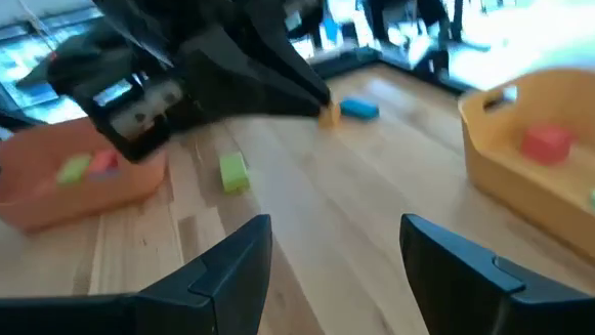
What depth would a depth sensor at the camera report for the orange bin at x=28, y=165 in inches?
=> roughly 16.8 inches
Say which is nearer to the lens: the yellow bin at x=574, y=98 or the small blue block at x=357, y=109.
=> the yellow bin
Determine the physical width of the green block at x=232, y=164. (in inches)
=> roughly 1.2 inches
